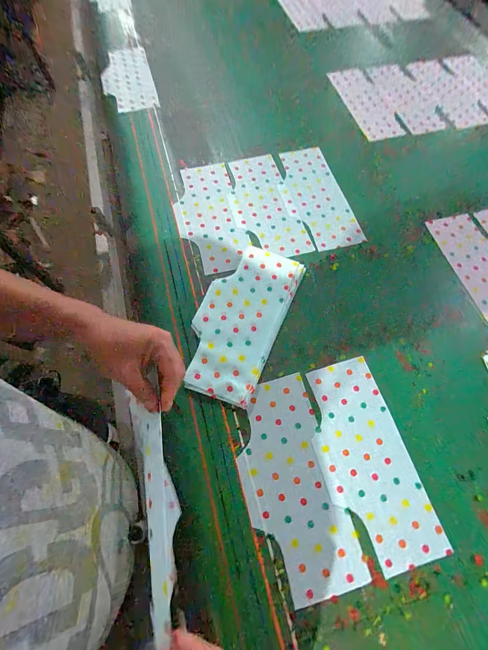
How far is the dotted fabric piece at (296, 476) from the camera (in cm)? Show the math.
Endpoints: (258, 386), (332, 597)
Real span ≈ 32.4 cm
Span in pixels = √((332 - 258)² + (597 - 386)²) = 224 px
Focal length ≈ 280 px
Distance from the camera = focal length × real span / span in pixels = 280 × 32.4 / 224 = 40.5 cm
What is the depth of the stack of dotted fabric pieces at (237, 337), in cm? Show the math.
Endpoints: (267, 251), (206, 396)
Real span ≈ 27.8 cm
Span in pixels = √((267 - 206)² + (396 - 251)²) = 157 px
Distance from the camera = focal length × real span / span in pixels = 280 × 27.8 / 157 = 49.6 cm
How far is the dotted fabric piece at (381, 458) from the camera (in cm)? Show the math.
Endpoints: (320, 368), (413, 569)
Real span ≈ 33.3 cm
Span in pixels = √((413 - 320)² + (569 - 368)²) = 221 px
Distance from the camera = focal length × real span / span in pixels = 280 × 33.3 / 221 = 42.2 cm
